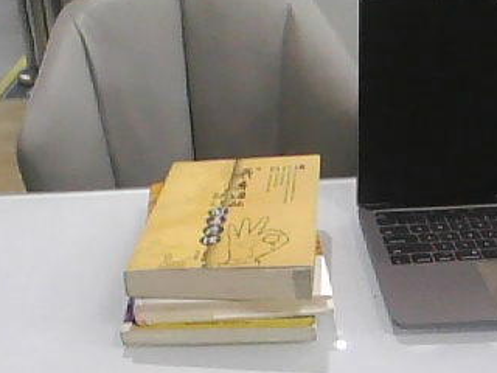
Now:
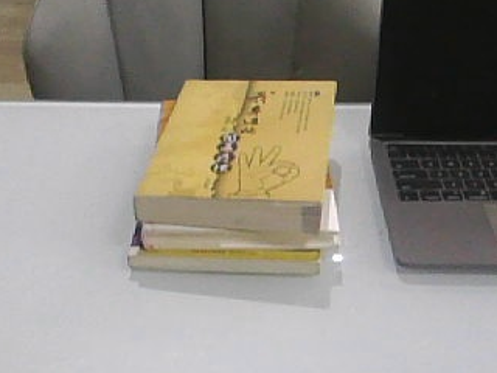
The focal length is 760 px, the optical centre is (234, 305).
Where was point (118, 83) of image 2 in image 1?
[110, 176]
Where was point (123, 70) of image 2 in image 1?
[114, 164]
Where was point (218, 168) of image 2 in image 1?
[207, 240]
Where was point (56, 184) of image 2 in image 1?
[48, 269]
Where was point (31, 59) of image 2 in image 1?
[24, 159]
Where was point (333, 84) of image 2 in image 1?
[316, 158]
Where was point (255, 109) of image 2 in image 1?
[242, 184]
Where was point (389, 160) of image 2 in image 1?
[378, 227]
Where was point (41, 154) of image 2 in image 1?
[33, 242]
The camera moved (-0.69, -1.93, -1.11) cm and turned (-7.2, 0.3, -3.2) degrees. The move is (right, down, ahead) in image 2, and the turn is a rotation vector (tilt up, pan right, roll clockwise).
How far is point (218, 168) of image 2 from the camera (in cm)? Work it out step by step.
Same point in image 1: (207, 240)
Lens distortion: small
With the camera's turn undone = (207, 240) rotated by (7.2, -0.3, 3.2) degrees = (209, 141)
Disparity in y = 141 - 168 = -27 px
Pixels from centre = 141 - 305 = -164 px
Depth = (focal length * move down - pixels from centre * move ahead) / disparity = (760 * (-1.93) - (-164) * (-1.11)) / (-27) = (-1466.8 - 182.04) / (-27) = -1648.84 / (-27) = 61.1 cm
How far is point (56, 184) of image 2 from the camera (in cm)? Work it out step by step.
Same point in image 1: (48, 269)
Lens distortion: small
With the camera's turn undone = (48, 269) rotated by (7.2, -0.3, 3.2) degrees = (46, 161)
Disparity in y = 161 - 184 = -23 px
Pixels from centre = 161 - 305 = -144 px
Depth = (focal length * move down - pixels from centre * move ahead) / disparity = (760 * (-1.93) - (-144) * (-1.11)) / (-23) = (-1466.8 - 159.84) / (-23) = -1626.64 / (-23) = 70.7 cm
